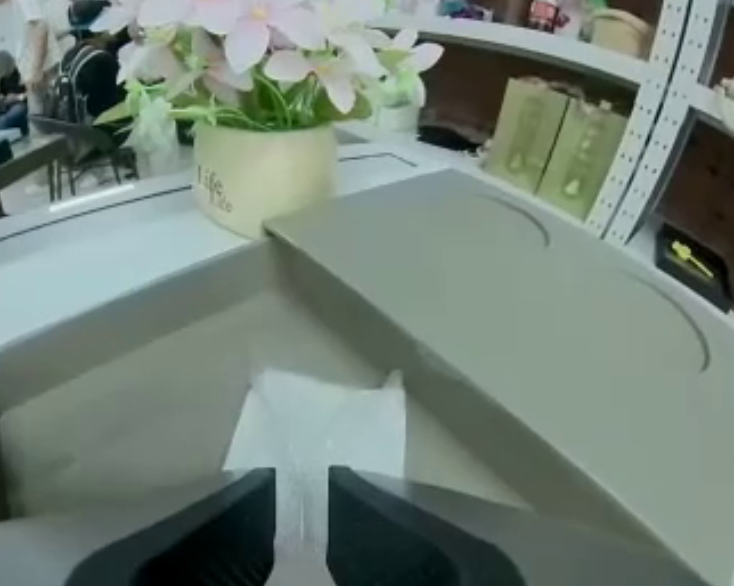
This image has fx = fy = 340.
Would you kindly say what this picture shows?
The picture shows a gripper's two dark fingers over a shallow, grey-beige open box with a white, sheet-like item in it, next to a pot of pale pink flowers.
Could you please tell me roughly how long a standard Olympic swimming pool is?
A standard Olympic swimming pool is 50 metres long.
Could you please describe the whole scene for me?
A two-fingered dark gripper is positioned over an open grey-beige box on a white table, with a thin white item inside the box. A cream pot of pale pink flowers stands just behind it. In the background there are white-framed shelves holding various items on the right, and chairs and people on the left.
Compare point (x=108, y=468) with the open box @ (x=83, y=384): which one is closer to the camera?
point (x=108, y=468)
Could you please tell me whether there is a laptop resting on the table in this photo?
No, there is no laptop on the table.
